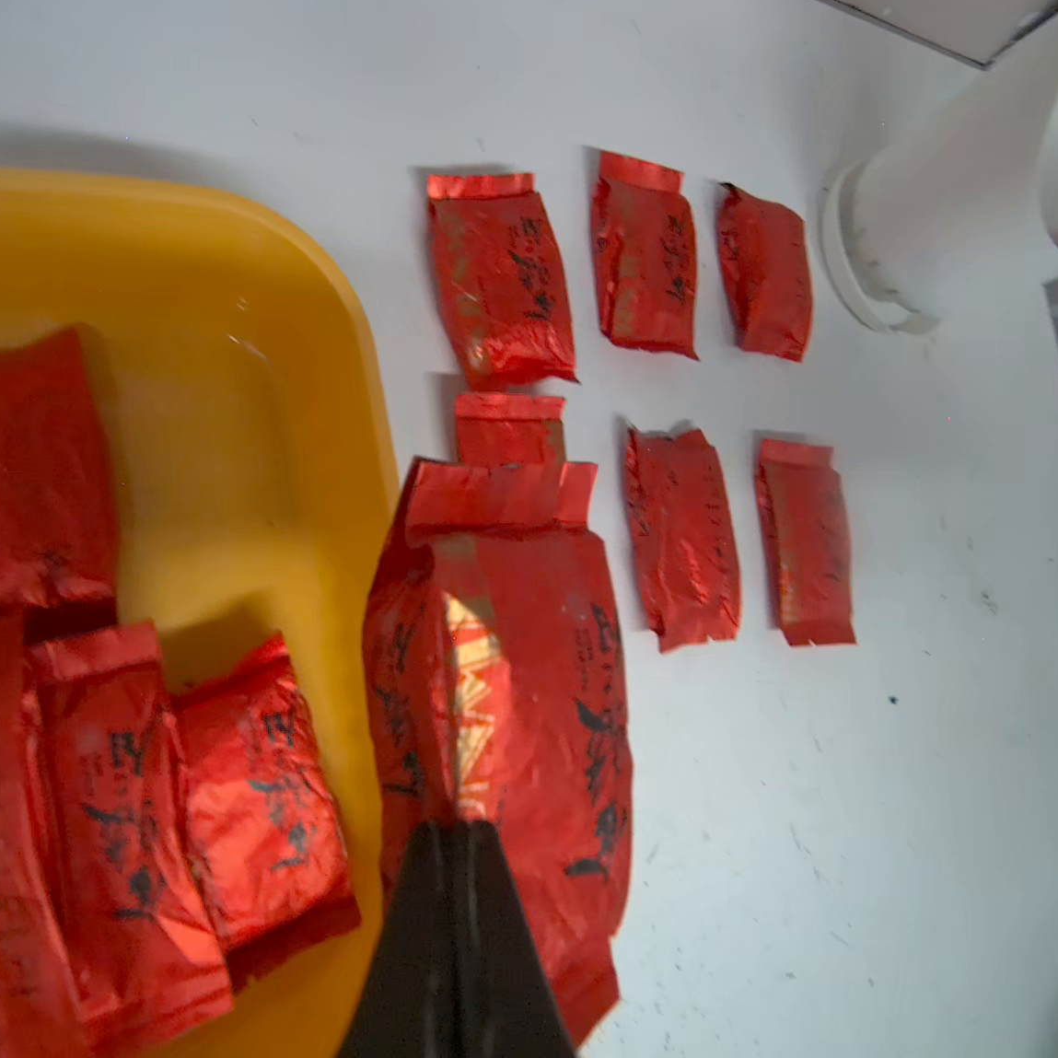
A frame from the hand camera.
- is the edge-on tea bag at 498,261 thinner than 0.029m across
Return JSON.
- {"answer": false}
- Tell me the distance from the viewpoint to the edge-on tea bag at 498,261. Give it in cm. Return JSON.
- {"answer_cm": 27.7}
